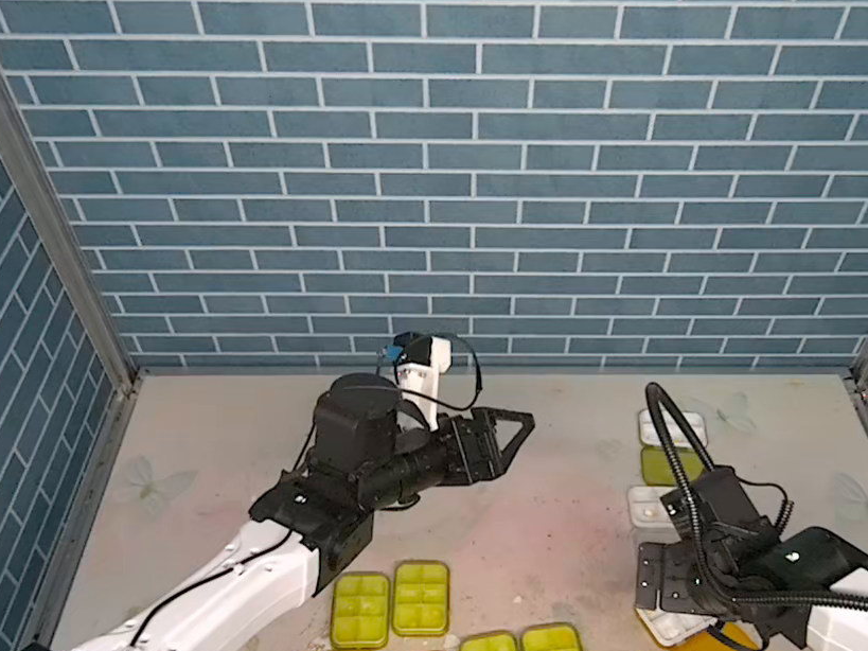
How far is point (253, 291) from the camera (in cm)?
115.1
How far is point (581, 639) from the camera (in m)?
0.941
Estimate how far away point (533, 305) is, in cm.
117.8
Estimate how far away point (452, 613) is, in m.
0.968
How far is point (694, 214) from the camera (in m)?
1.054
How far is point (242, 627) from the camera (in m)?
0.535
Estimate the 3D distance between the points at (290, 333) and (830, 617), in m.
0.906
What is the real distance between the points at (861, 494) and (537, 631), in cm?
51.6
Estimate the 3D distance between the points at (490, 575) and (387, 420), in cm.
42.9
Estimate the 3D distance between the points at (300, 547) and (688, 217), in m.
0.746
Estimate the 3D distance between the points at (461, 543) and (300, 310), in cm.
43.8
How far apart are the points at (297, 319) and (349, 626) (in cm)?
49.7
